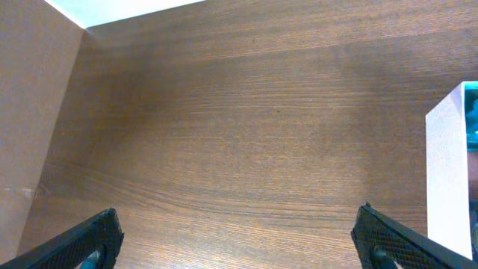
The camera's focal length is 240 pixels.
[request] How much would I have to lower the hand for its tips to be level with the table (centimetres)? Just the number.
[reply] 25.8
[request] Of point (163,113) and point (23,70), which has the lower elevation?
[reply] point (163,113)
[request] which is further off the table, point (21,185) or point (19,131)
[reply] point (19,131)
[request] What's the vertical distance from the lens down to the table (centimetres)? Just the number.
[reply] 35.3
